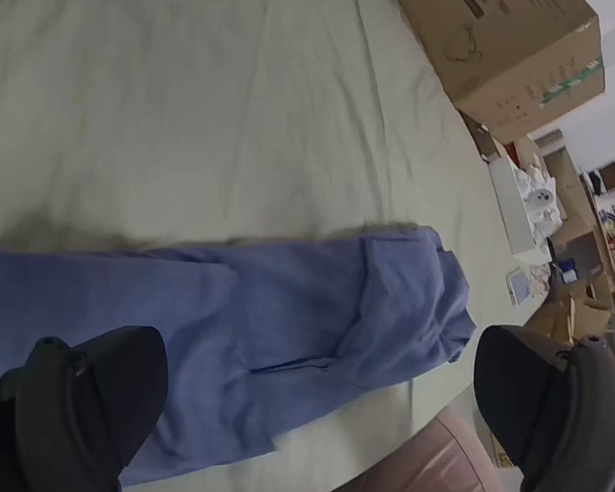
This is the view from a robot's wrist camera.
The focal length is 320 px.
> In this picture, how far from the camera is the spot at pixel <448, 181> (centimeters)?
About 54.8cm from the camera.
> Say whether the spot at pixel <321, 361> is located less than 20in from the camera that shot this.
Yes.
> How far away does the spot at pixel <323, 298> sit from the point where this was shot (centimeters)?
The spot at pixel <323, 298> sits about 27.1cm away.
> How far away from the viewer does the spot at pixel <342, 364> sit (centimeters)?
26.3cm from the camera.
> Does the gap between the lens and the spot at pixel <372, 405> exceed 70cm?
No.
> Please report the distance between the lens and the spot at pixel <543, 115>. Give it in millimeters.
I'd say 873mm.
